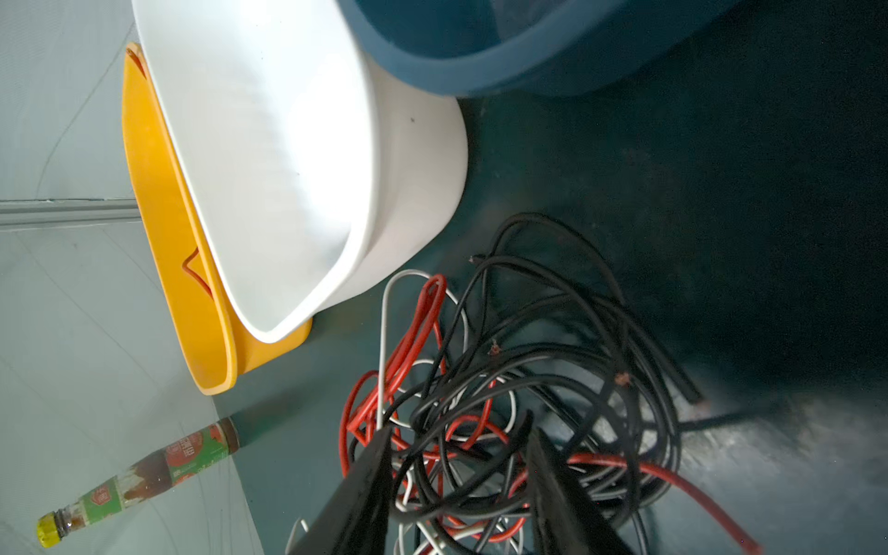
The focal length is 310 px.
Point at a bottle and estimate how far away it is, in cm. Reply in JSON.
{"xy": [174, 463], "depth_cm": 42.8}
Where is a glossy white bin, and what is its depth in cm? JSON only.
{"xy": [322, 155], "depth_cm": 20.6}
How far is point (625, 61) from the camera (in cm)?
8.1
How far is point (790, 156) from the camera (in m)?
0.081
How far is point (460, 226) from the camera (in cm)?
15.2
